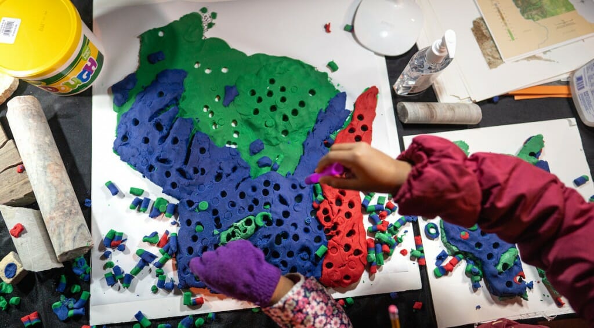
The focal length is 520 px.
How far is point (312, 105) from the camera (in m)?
0.816
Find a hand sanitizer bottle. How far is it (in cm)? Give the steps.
Location: (426, 66)
Opposite edges: (398, 94), (455, 33)
Span in the image = sqrt((455 - 398)^2 + (94 - 33)^2) = 83 px
Actual span: about 12.6 cm
Distance from the camera = focal length * actual span / span in the image = 520 * 12.6 / 83 = 78.9 cm
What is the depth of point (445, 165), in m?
0.534
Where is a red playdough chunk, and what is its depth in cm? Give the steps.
Location: (346, 207)
Opposite edges: (337, 285), (366, 90)
Span in the image = sqrt((366 - 337)^2 + (285 - 90)^2) = 197 px
Actual span: about 29.0 cm
Distance from the camera = focal length * actual span / span in the image = 520 * 29.0 / 197 = 76.5 cm
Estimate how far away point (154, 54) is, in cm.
83.6
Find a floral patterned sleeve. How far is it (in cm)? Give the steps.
Location: (307, 306)
Opposite edges: (262, 308), (345, 313)
Span in the image = sqrt((345 - 262)^2 + (313 - 308)^2) = 83 px
Actual span: about 10.1 cm
Distance from the camera = focal length * actual span / span in the image = 520 * 10.1 / 83 = 63.3 cm
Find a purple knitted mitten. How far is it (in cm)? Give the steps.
Location: (238, 272)
Opposite edges: (192, 258), (277, 283)
Span in the image = sqrt((277 - 192)^2 + (283 - 258)^2) = 89 px
Actual span: about 10.5 cm
Distance from the camera = focal length * actual span / span in the image = 520 * 10.5 / 89 = 61.3 cm
